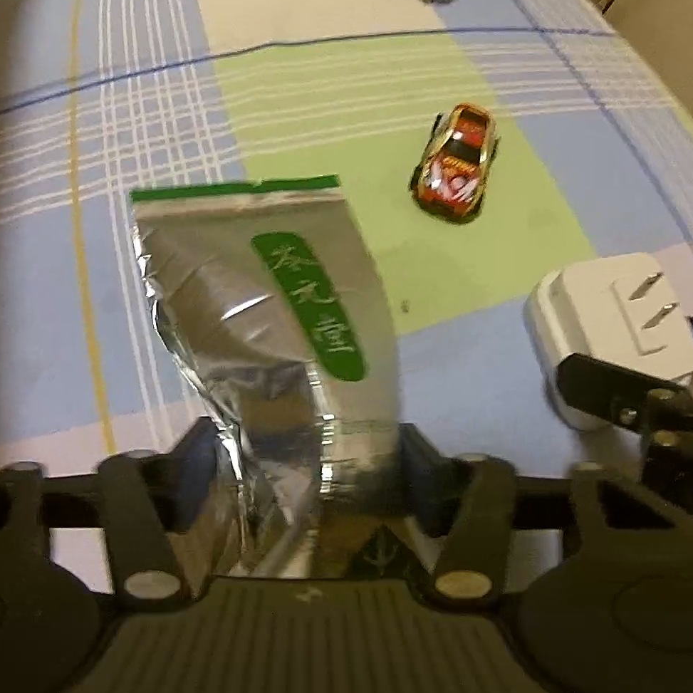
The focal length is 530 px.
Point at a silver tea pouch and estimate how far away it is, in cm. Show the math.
Pixel: (261, 279)
Edges: (200, 394), (393, 332)
Size in pixels = √((393 - 200)² + (394 - 332)²) = 203 px
Actual size ≈ 5.9 cm
Depth = focal length · actual size / size in pixels = 530 · 5.9 / 203 = 15.4 cm
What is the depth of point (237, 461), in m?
0.14
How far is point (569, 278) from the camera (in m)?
0.18
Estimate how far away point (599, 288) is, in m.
0.18
